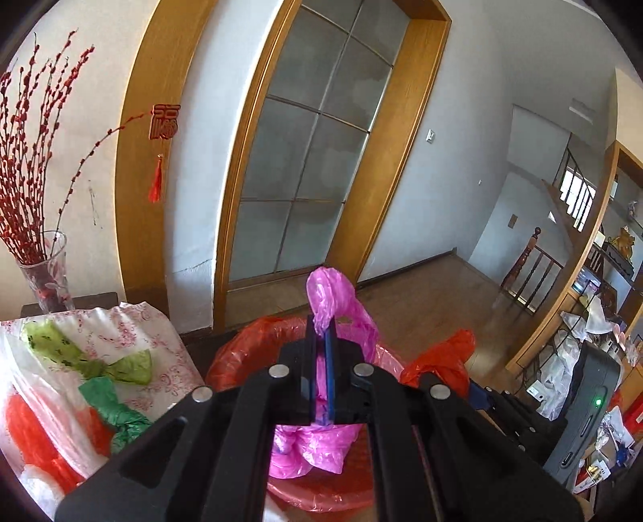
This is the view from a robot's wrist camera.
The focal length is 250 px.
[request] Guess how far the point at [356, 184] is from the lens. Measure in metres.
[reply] 1.50 m.
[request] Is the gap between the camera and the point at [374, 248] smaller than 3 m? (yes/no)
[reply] Yes.
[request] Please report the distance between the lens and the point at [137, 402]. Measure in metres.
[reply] 0.18 m.
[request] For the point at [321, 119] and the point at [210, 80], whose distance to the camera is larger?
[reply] The point at [321, 119].
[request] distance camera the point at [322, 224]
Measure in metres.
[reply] 1.58 m.
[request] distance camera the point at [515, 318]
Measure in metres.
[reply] 2.30 m.
